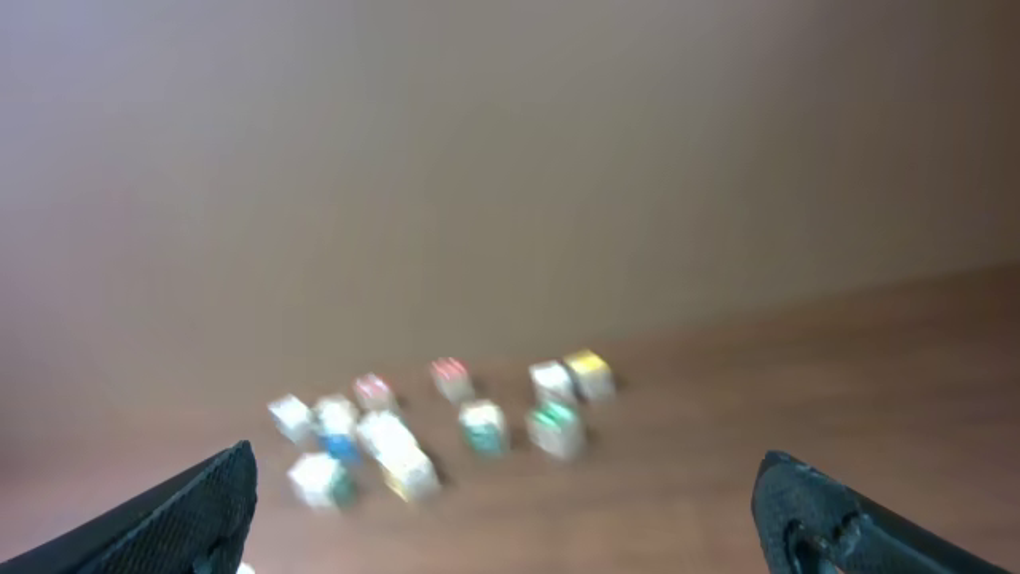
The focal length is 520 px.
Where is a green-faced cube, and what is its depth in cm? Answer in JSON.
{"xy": [553, 421], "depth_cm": 44.1}
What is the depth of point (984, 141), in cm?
51.9
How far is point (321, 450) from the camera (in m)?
0.55
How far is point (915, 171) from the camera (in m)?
0.54
